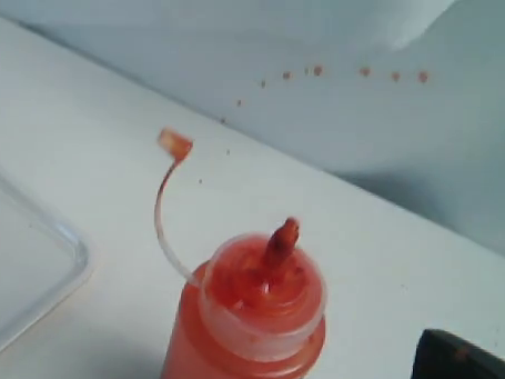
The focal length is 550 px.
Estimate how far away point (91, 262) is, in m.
0.436
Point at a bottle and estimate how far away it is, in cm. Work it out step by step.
Position in the image: (246, 341)
Opposite edges: (174, 331), (311, 367)
Apparent size = sqrt((311 - 174)**2 + (367 - 331)**2) = 142 px
Actual size ~ 6.5 cm
Distance from the camera = focal length * actual size / apparent size = 550 * 6.5 / 142 = 25.2 cm
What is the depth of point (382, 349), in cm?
10.6
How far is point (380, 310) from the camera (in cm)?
45.4
